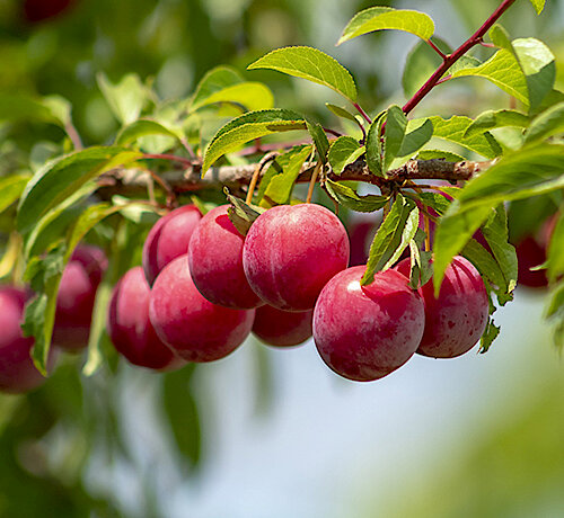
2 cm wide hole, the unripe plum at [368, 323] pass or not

nope

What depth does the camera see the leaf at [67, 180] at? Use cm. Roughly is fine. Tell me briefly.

The leaf at [67, 180] lies at roughly 52 cm from the camera.

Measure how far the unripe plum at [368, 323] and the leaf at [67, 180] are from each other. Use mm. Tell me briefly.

The unripe plum at [368, 323] and the leaf at [67, 180] sit about 173 mm from each other.

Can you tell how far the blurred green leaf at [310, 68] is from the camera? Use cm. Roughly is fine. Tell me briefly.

The blurred green leaf at [310, 68] lies at roughly 46 cm from the camera.

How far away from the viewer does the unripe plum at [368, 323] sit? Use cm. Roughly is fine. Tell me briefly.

The unripe plum at [368, 323] appears at a camera distance of 42 cm.

